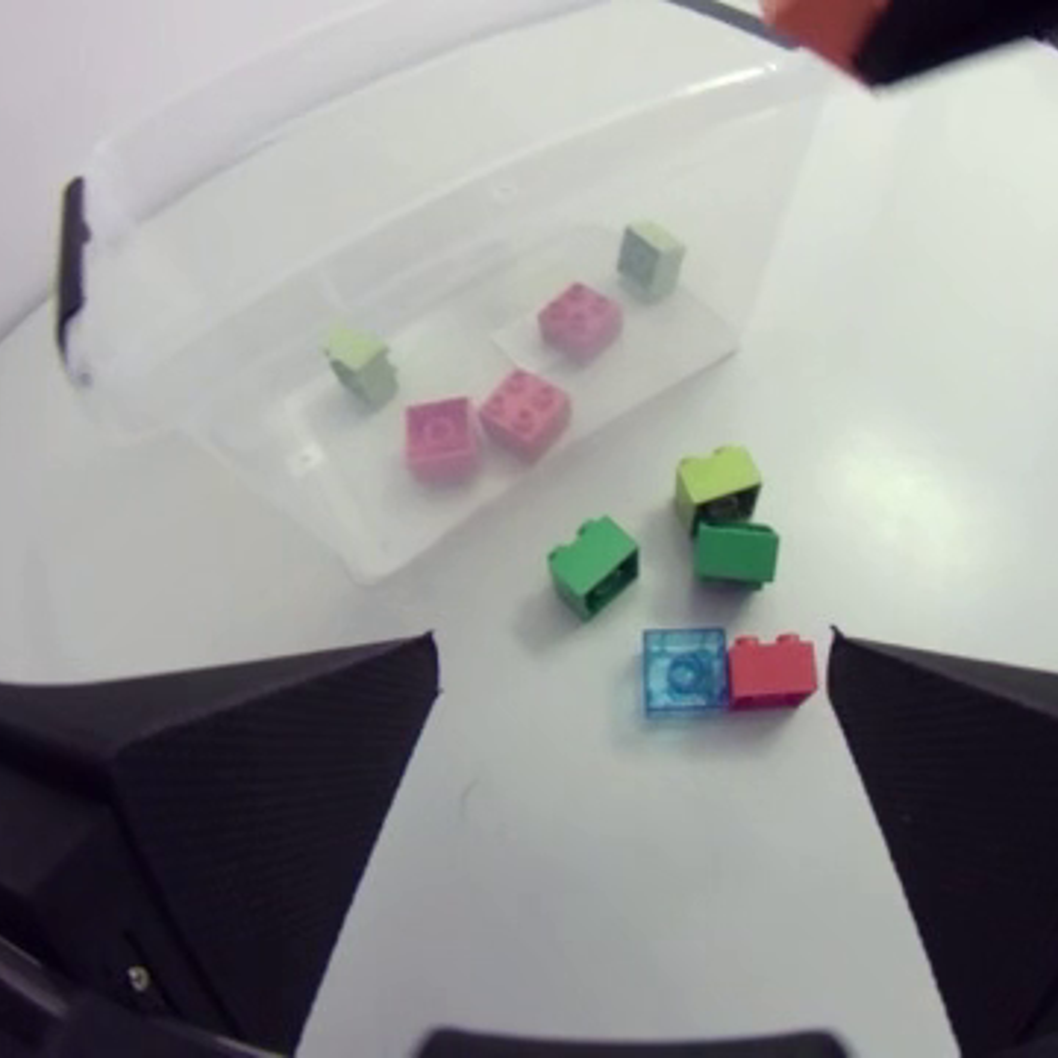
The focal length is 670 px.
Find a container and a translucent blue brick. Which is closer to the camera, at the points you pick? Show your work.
Container: at (407, 177), depth ~ 30.0 cm
Translucent blue brick: at (689, 680), depth ~ 24.1 cm
Compare the depths: 24.1 < 30.0
Closer: translucent blue brick
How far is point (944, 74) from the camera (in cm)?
54.6
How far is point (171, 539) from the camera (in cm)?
29.4
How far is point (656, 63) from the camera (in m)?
0.292
